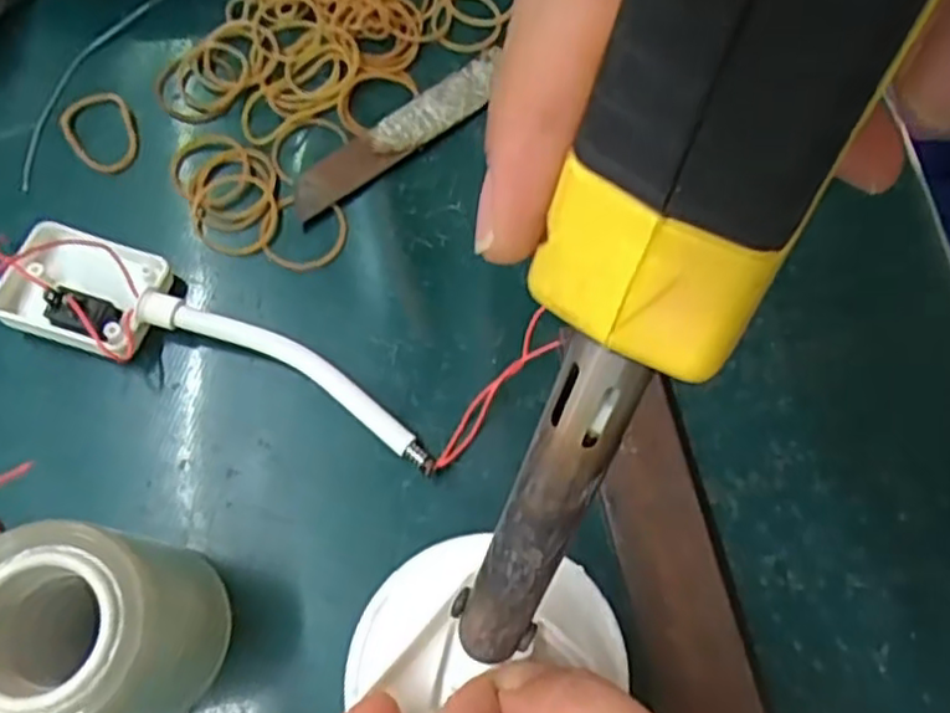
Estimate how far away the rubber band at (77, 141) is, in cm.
31.2
